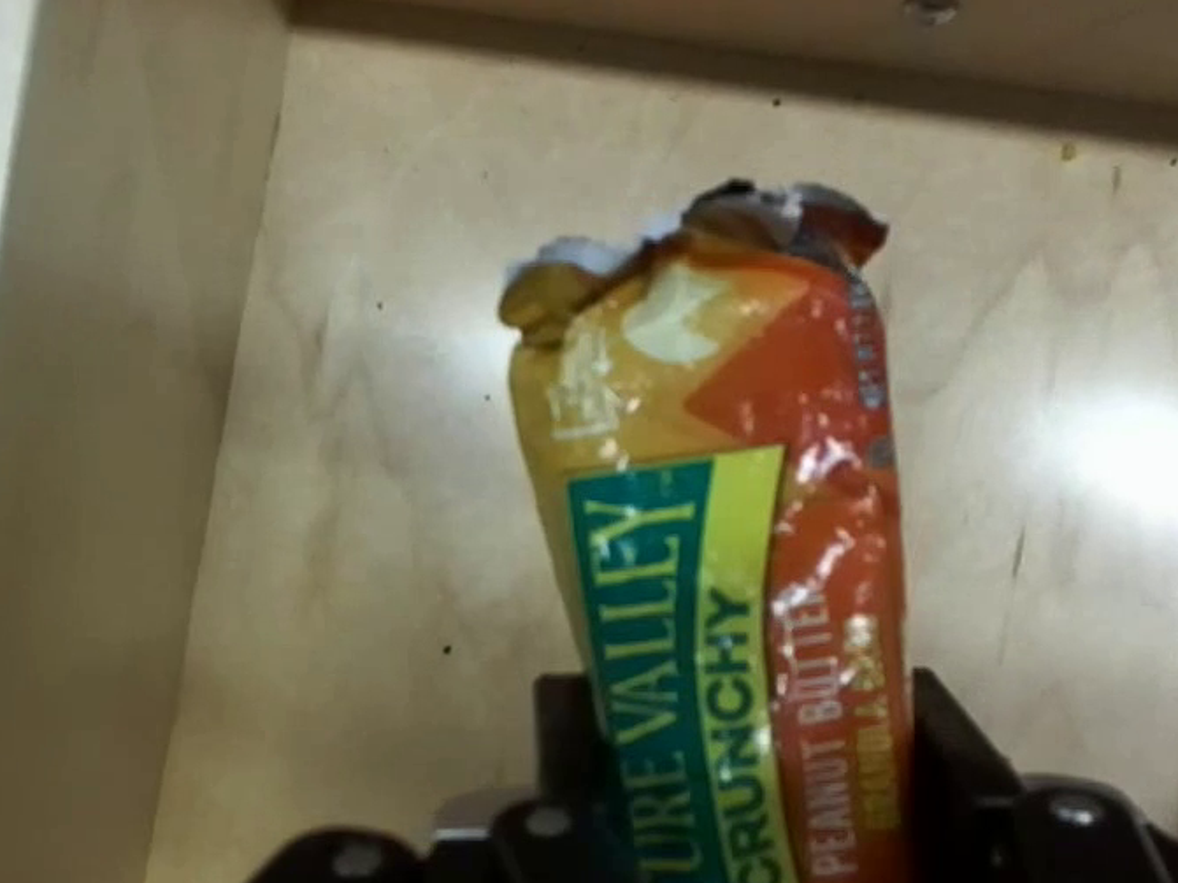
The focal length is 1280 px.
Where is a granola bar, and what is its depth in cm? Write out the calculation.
Position in the image: (731, 597)
Edge pixels: (572, 624), (904, 600)
Size in pixels = sqrt((904 - 572)**2 + (624 - 600)**2) = 333 px
Physical size ~ 3.8 cm
Depth = focal length * physical size / size in pixels = 1280 * 3.8 / 333 = 14.6 cm
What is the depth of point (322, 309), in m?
0.263
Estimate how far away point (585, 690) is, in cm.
16.6
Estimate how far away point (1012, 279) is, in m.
0.240
